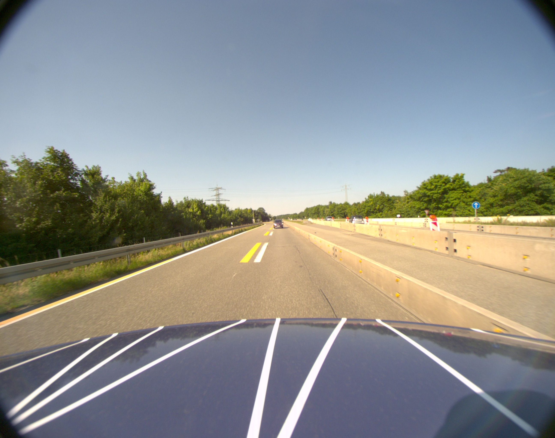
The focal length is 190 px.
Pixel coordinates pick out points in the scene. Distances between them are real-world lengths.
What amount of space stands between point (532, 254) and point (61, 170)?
717 inches

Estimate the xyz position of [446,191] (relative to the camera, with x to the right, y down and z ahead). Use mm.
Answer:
(31275, -5542, 36406)

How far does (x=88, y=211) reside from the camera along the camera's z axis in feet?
34.0

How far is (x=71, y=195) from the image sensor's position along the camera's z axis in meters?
10.2

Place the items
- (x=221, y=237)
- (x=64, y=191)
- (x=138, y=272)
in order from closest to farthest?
1. (x=138, y=272)
2. (x=64, y=191)
3. (x=221, y=237)

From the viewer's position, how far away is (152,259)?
8.39 m

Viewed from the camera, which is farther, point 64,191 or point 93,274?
point 64,191

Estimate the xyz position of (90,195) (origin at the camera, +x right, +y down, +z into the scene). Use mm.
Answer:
(-11257, -1540, 11644)

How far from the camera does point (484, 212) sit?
30.7m

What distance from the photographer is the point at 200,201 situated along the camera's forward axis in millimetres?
31231

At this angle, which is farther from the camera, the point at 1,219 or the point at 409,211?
the point at 409,211

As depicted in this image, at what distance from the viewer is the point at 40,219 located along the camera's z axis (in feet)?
25.5

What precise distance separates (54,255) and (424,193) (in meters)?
48.7

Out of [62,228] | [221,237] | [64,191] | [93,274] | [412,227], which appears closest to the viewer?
[93,274]

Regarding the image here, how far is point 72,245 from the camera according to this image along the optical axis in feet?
26.1

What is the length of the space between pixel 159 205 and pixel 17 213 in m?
9.62

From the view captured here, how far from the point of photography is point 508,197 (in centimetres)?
2876

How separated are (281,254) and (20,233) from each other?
949cm

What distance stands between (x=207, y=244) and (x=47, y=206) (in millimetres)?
7429

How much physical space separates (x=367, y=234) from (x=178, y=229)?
1704 centimetres

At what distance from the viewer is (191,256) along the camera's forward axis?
30.2ft

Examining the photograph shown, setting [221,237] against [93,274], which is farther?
[221,237]

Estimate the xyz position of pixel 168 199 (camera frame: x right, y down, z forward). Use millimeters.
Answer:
(-12013, -2424, 21214)
